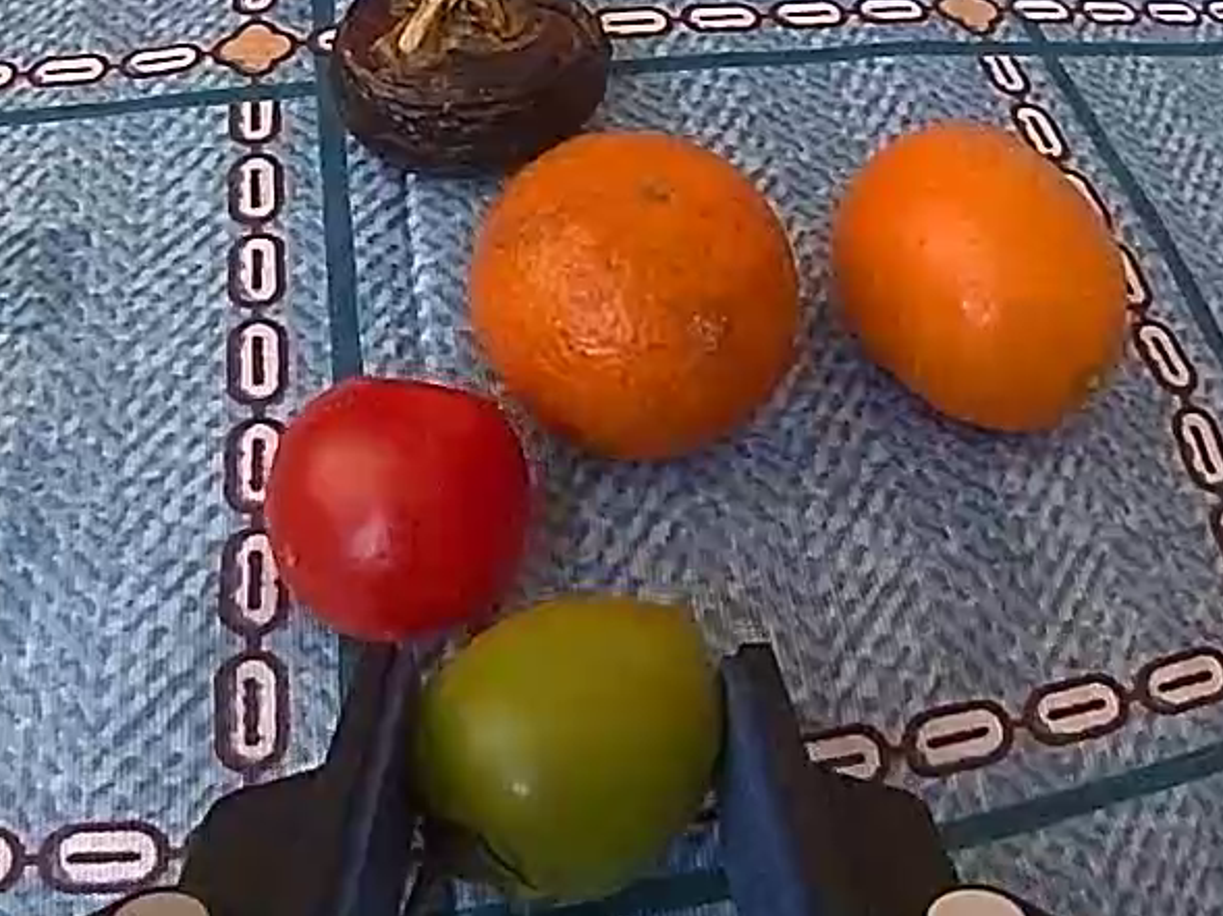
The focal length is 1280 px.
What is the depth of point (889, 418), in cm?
16.3
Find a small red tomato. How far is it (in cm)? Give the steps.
Pixel: (403, 491)
Endpoints: (269, 494), (526, 526)
Apparent span = √((526 - 269)² + (526 - 494)²) = 259 px
Real span ≈ 2.7 cm
Distance = focal length · real span / apparent span = 1280 · 2.7 / 259 = 13.3 cm
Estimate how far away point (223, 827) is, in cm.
9.2
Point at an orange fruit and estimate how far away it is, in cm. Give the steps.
Pixel: (634, 285)
Endpoints: (518, 173), (754, 409)
Apparent span = √((754 - 518)² + (409 - 173)²) = 334 px
Real span ≈ 3.8 cm
Distance = focal length · real span / apparent span = 1280 · 3.8 / 334 = 14.6 cm
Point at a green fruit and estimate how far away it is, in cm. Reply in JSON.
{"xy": [565, 744], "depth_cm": 10.8}
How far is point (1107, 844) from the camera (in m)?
0.13
